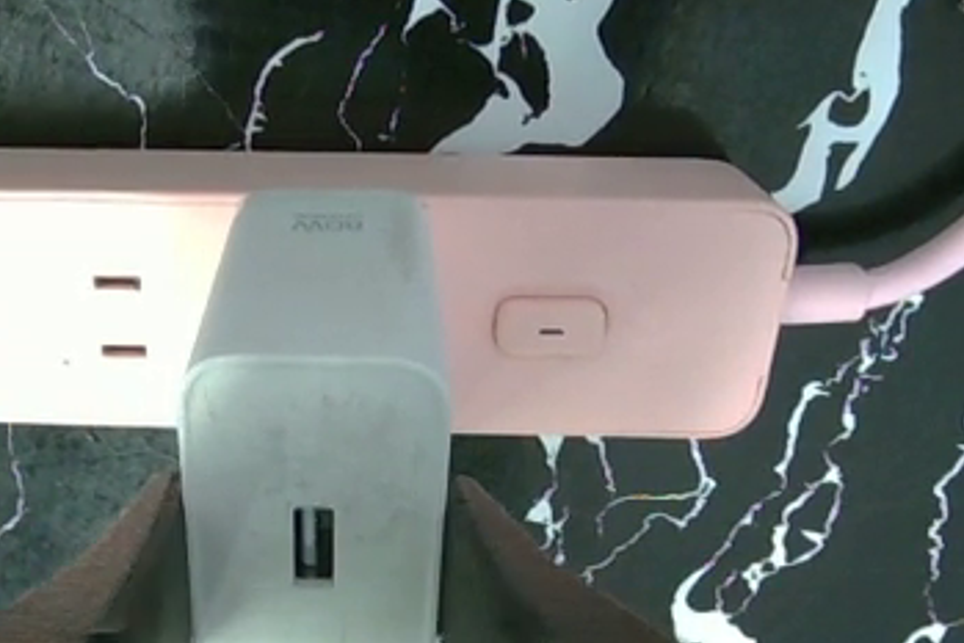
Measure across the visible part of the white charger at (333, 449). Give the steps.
Real size ≈ 3.0 cm
Opposite edges: (180, 449), (448, 449)
Size in pixels = 448 - 180 = 268 px
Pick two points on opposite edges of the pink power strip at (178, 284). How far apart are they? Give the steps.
Real size ≈ 4.5 cm
Opposite edges: (176, 417), (181, 152)
Size in pixels = sqrt((181 - 176)^2 + (417 - 152)^2) = 265 px
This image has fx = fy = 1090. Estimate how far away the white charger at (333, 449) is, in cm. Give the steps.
Depth = focal length * real size / size in pixels = 1090 * 3.0 / 268 = 12.2 cm
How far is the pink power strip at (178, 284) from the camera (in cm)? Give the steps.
Depth = focal length * real size / size in pixels = 1090 * 4.5 / 265 = 18.5 cm
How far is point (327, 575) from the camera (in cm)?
12.9
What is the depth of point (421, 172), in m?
0.180
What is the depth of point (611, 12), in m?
0.181
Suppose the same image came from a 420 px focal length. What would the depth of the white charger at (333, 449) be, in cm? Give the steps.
Depth = focal length * real size / size in pixels = 420 * 3.0 / 268 = 4.7 cm
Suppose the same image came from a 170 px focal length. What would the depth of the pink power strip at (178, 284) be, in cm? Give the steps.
Depth = focal length * real size / size in pixels = 170 * 4.5 / 265 = 2.9 cm
